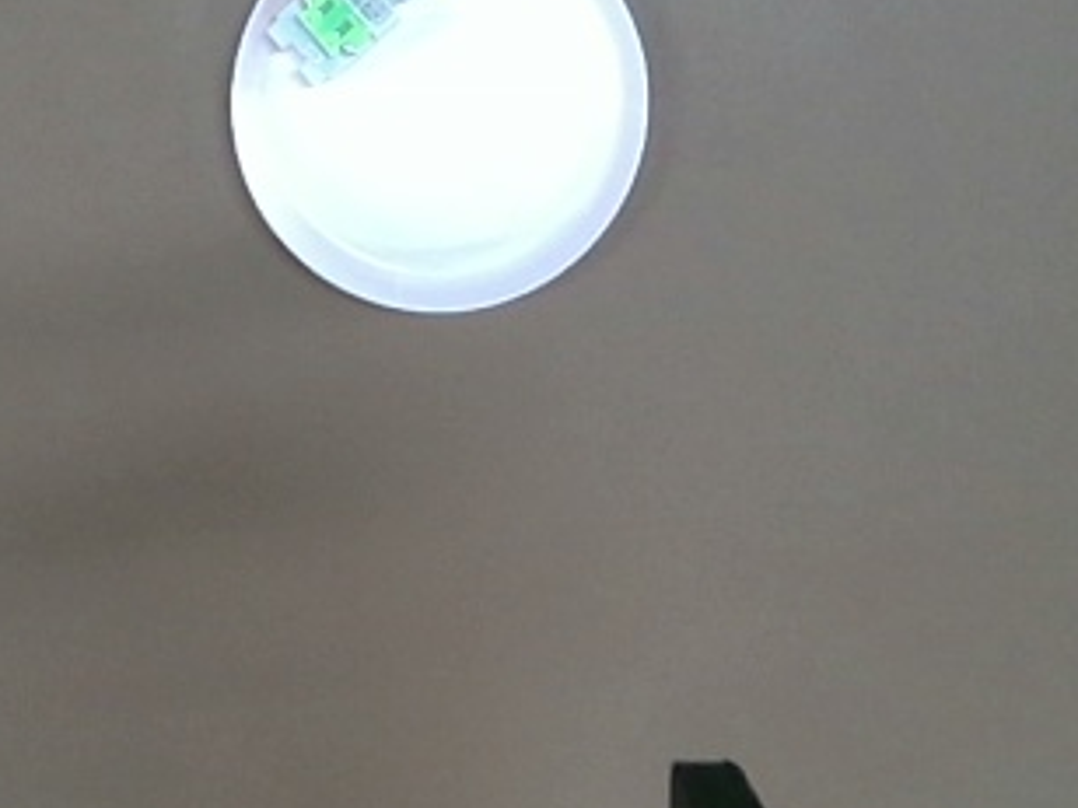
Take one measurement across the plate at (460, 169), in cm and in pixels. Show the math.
Physical size ≈ 18.3 cm
Opposite edges: (232, 101), (645, 101)
Apparent size = 645 - 232 = 413 px
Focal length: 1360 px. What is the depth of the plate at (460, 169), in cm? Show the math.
Distance from the camera = focal length · physical size / apparent size = 1360 · 18.3 / 413 = 60.3 cm
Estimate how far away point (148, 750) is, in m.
0.676
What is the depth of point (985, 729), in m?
0.658
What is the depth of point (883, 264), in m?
0.620
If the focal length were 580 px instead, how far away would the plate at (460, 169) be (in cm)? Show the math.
Distance from the camera = focal length · physical size / apparent size = 580 · 18.3 / 413 = 25.7 cm
